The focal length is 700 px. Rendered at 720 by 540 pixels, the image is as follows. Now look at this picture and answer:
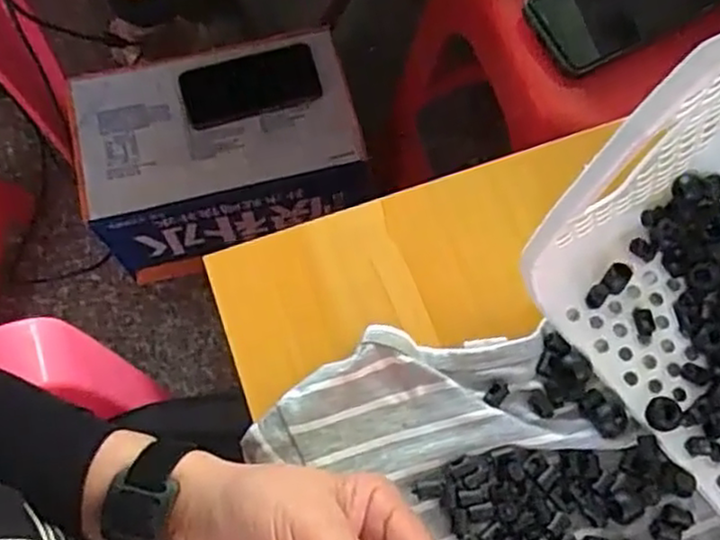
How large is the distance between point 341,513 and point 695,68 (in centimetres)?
22.7

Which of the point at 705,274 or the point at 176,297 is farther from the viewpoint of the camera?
the point at 176,297

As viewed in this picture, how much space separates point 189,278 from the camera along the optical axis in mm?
968

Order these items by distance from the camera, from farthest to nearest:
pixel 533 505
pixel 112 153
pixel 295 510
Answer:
1. pixel 112 153
2. pixel 533 505
3. pixel 295 510

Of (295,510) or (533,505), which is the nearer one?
(295,510)

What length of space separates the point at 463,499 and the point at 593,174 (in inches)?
6.91

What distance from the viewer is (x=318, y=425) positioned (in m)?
0.37

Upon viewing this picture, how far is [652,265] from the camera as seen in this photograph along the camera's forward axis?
0.40m

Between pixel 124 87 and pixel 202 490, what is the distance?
65.9 centimetres

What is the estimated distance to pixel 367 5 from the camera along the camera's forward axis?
0.97m

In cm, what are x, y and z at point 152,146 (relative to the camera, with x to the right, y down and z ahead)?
(-25.1, -15.0, 85.2)

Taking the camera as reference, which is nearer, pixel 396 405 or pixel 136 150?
pixel 396 405

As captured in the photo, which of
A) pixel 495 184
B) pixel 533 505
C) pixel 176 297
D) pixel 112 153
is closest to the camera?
pixel 533 505

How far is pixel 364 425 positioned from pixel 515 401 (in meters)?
0.08

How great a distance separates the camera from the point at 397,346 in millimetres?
385

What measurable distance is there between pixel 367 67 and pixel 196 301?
16.43 inches

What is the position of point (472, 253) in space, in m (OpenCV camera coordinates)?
(0.078, -0.012, 0.488)

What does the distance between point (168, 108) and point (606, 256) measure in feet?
2.06

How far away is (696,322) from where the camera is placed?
0.39 m

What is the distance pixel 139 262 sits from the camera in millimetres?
905

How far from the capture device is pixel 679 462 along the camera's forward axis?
0.36 metres

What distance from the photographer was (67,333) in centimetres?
46.1

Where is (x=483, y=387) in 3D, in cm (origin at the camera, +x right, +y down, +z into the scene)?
(6.8, 6.5, 38.6)
